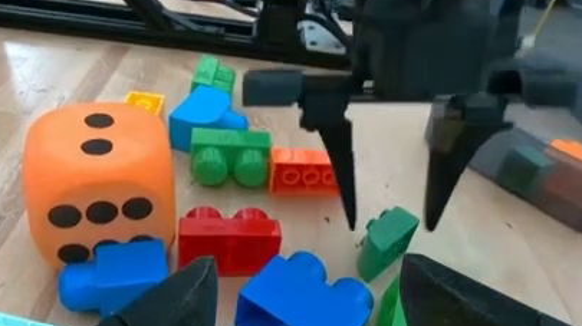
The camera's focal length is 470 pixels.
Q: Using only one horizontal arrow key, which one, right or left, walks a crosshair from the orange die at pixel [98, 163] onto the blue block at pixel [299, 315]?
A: right
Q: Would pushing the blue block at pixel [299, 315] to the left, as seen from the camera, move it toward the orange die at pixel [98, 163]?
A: yes
